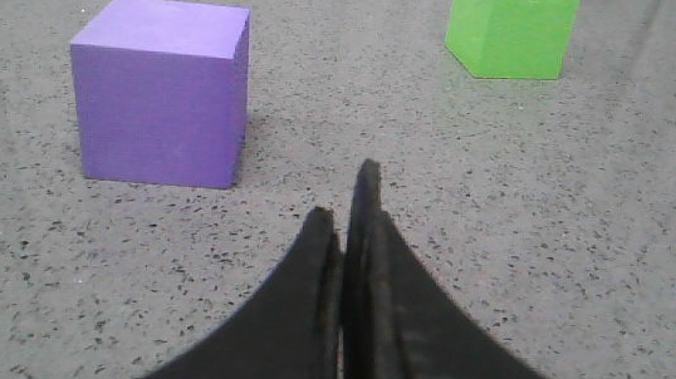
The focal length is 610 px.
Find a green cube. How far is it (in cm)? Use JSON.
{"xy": [514, 18], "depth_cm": 38.7}
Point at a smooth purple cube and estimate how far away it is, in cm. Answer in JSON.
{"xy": [162, 89], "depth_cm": 23.7}
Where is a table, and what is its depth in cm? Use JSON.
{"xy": [605, 217], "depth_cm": 27.3}
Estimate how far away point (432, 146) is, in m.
0.314
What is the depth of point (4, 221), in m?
0.226
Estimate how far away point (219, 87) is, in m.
0.238
